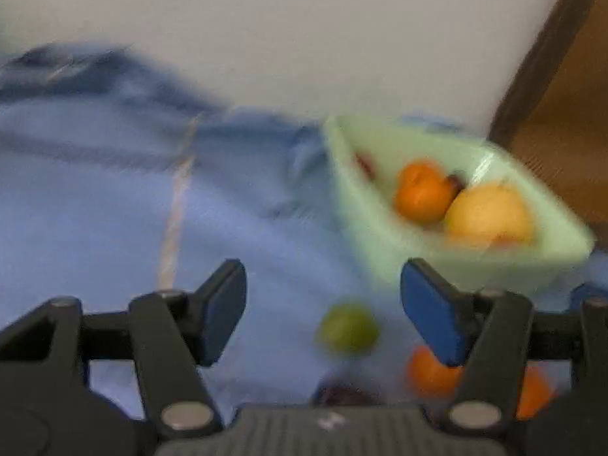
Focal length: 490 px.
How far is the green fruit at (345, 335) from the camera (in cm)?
23.3
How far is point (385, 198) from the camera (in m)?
0.385
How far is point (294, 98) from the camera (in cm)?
41.9
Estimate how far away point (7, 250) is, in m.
0.206
